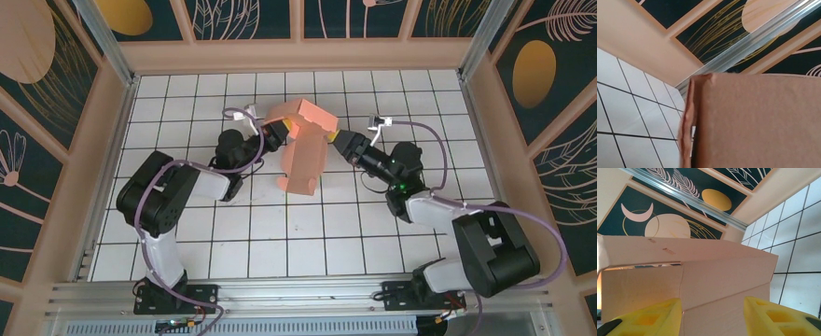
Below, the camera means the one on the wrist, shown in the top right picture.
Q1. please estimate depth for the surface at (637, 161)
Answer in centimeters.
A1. Around 34.2 centimeters.

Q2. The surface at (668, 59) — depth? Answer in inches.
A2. The surface at (668, 59) sits about 26.0 inches away.

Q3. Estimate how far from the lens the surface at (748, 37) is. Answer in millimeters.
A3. Its depth is about 775 millimeters.

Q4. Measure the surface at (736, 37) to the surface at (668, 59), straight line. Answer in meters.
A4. It comes to 0.227 meters.

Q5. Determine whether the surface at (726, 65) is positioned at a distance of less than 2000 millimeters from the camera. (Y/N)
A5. Y

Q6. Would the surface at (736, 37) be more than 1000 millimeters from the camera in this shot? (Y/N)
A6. N

